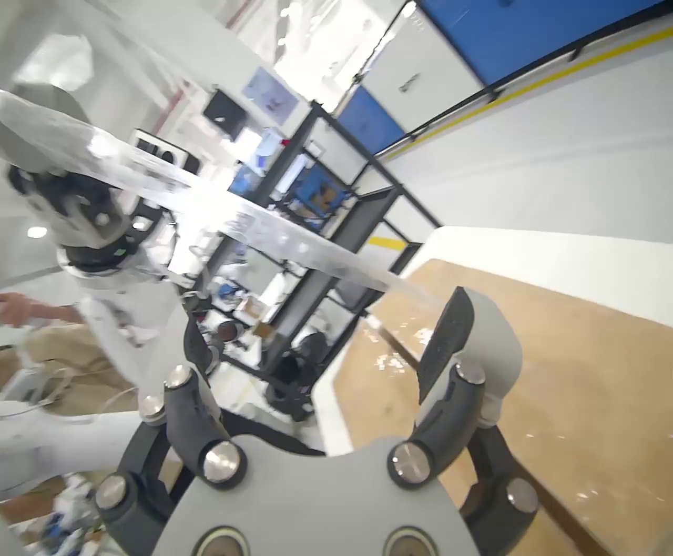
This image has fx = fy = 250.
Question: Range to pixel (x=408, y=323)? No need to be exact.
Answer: Around 281 millimeters.

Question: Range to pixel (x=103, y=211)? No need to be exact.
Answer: 195 millimeters or so.

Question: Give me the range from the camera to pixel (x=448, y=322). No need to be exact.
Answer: Depth: 94 millimeters.

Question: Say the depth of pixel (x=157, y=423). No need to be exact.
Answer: Close to 75 millimeters.

